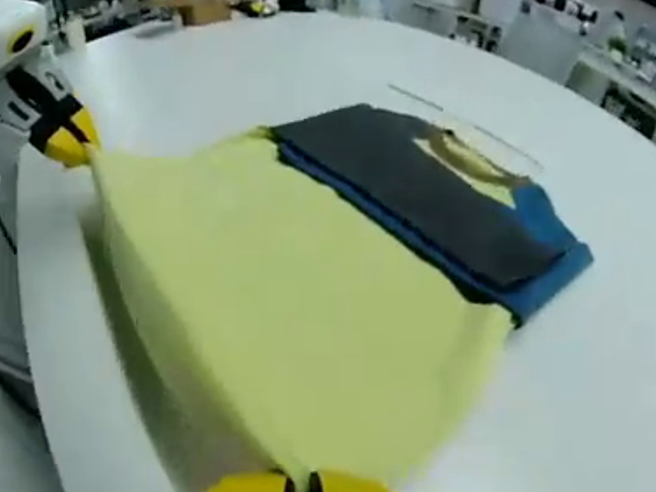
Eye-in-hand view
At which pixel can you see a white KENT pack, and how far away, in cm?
I can't spot any white KENT pack.

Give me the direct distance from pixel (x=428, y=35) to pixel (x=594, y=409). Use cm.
114.7 cm

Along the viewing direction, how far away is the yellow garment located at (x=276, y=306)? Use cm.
21.9 cm

